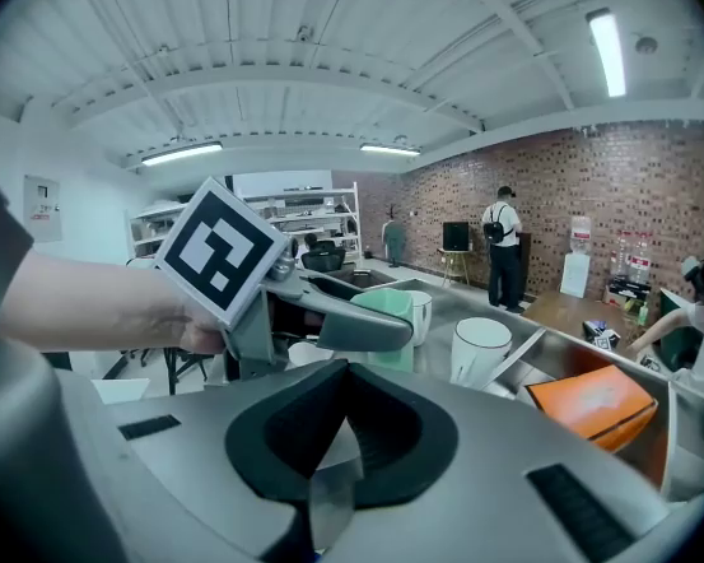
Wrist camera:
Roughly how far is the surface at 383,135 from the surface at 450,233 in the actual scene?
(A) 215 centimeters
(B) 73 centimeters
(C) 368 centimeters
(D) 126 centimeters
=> A
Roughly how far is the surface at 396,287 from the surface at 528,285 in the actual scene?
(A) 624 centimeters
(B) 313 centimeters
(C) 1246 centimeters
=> B
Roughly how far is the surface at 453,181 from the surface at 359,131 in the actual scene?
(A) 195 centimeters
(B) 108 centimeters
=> A
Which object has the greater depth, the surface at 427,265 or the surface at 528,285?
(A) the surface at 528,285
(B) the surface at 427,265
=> B
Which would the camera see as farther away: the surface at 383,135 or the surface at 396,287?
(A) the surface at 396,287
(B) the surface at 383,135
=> B
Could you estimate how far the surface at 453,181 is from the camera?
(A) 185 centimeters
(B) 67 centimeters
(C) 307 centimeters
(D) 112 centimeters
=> C
